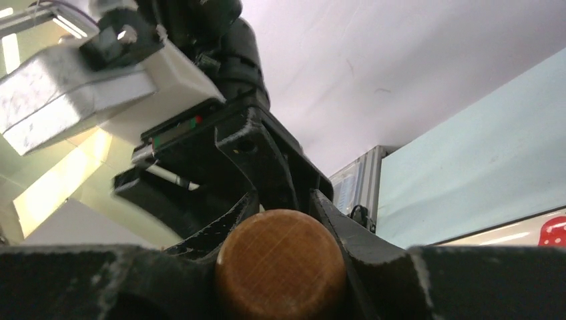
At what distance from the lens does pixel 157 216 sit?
0.529ft

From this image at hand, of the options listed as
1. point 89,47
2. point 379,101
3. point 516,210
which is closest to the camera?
point 89,47

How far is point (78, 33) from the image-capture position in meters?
0.77

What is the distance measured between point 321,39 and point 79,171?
2445mm

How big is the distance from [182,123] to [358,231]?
4.03 inches

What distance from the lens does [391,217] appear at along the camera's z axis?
1.862 ft

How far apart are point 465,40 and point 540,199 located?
35.1 centimetres

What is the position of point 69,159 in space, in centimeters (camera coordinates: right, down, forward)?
(-173.8, -1.3, 228.3)

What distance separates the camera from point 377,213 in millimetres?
615

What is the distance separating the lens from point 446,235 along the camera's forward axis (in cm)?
43.4

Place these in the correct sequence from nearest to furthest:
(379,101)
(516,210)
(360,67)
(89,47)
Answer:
(89,47)
(516,210)
(360,67)
(379,101)

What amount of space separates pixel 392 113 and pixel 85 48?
0.71 m

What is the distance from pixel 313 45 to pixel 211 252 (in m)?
0.65

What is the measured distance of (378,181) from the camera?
690 millimetres

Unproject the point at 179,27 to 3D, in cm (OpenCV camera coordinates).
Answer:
(-6.1, -7.8, 16.5)

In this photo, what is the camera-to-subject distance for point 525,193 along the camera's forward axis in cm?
37.3

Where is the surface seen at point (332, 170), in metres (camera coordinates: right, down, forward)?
(0.152, 0.029, 0.923)

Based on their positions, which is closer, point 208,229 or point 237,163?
point 208,229

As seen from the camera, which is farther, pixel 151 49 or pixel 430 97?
pixel 430 97

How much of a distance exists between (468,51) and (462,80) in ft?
0.21

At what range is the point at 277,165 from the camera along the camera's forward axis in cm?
13.9

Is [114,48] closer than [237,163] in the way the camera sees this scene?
Yes

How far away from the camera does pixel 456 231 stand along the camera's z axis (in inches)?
16.67
